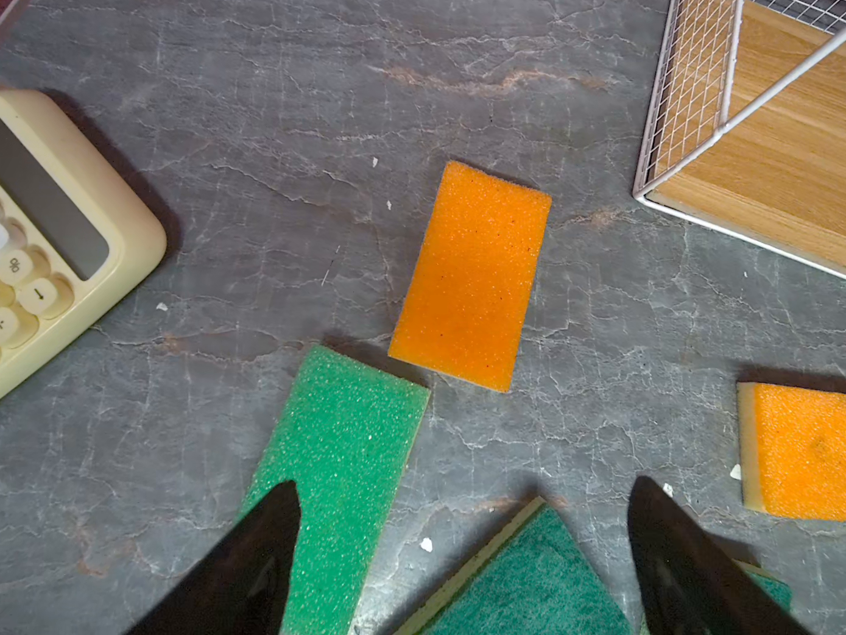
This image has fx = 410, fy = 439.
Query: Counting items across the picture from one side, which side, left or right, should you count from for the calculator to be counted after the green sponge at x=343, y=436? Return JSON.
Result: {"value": "right"}
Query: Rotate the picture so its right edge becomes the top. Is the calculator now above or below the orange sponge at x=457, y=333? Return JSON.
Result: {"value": "below"}
